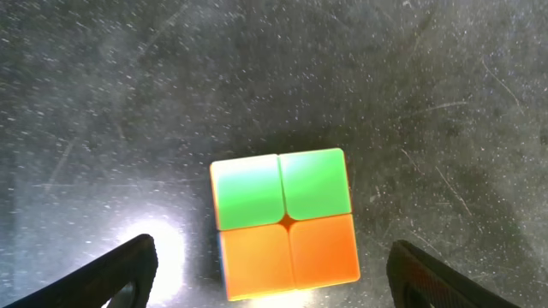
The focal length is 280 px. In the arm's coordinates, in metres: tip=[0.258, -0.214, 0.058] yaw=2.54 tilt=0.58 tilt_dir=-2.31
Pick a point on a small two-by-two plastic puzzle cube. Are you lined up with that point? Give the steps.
Small two-by-two plastic puzzle cube: pixel (284, 224)
Spot straight below the gripper: (272, 241)
Offset right in the picture: about 0.004 m
Offset up in the picture: about 0.006 m
Picture right, in the arm's axes = (cos(yaw), sin(yaw)) = (cos(2.54), sin(2.54)) = (-0.824, 0.566)
Picture up, in the arm's axes = (-sin(yaw), cos(yaw)) = (-0.566, -0.824)
Move = offset right * picture right + offset up * picture up = 0.004 * (-0.824, 0.566) + 0.006 * (-0.566, -0.824) = (-0.007, -0.003) m
Target = tip + move = (0.258, -0.214) + (-0.007, -0.003) = (0.251, -0.217) m
Length of the move = sqrt((-0.007)^2 + (-0.003)^2) = 0.008 m
Lined up (within 0.02 m)? 0.008 < 0.02, so yes
